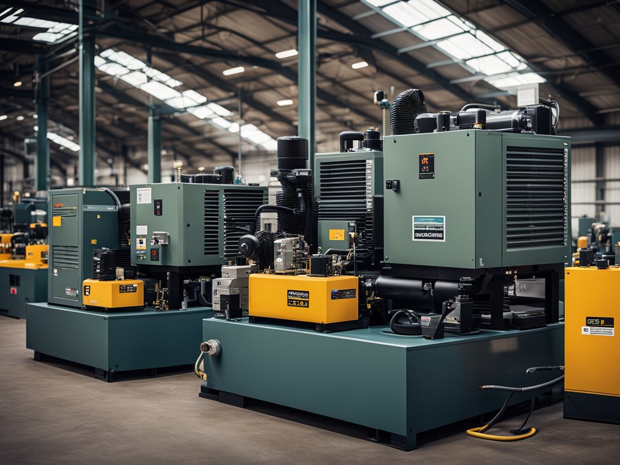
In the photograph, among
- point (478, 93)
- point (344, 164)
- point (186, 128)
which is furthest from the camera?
point (186, 128)

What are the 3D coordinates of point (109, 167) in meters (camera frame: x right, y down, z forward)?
(-7.66, -2.49, 26.88)

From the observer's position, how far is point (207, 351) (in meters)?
4.67

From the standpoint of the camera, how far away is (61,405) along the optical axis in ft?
15.5

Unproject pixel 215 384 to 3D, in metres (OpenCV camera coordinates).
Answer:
(-0.63, 1.02, 4.71)

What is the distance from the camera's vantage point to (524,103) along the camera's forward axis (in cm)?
525

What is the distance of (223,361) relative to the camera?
4.64 m

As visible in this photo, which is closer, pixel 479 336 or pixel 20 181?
pixel 479 336

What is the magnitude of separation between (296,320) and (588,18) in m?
9.73

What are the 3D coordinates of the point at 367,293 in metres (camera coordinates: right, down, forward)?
(0.36, 0.38, 4.37)

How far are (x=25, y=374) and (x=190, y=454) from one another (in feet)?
9.15

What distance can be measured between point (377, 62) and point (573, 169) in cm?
555

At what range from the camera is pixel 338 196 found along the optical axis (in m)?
4.78

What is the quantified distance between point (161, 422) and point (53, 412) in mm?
800

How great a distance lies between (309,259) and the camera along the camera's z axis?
14.7 feet

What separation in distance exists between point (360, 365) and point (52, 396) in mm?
2470

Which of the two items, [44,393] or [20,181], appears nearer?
[44,393]

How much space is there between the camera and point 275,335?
4248 millimetres

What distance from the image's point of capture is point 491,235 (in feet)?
12.9

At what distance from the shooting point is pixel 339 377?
388cm

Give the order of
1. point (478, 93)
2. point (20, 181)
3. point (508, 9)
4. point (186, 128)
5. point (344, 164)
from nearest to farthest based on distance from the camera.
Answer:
point (344, 164) < point (508, 9) < point (478, 93) < point (186, 128) < point (20, 181)

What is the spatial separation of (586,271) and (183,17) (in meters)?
12.4

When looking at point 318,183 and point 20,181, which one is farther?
point 20,181
